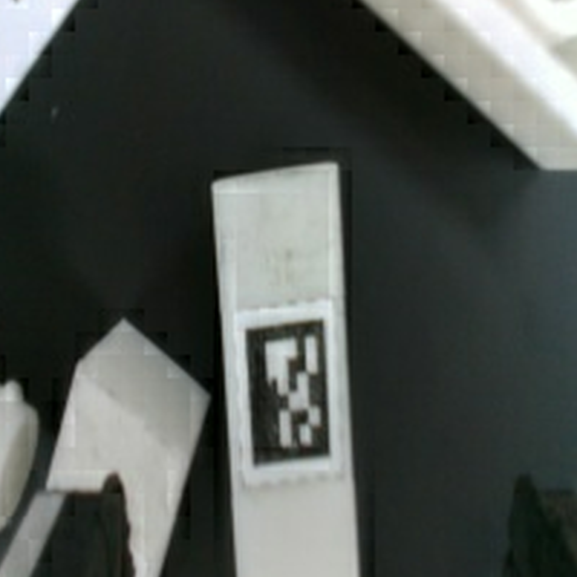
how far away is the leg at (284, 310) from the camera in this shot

~11.2 cm

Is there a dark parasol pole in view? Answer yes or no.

no

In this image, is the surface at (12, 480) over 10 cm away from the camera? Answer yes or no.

yes

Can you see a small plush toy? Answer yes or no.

no

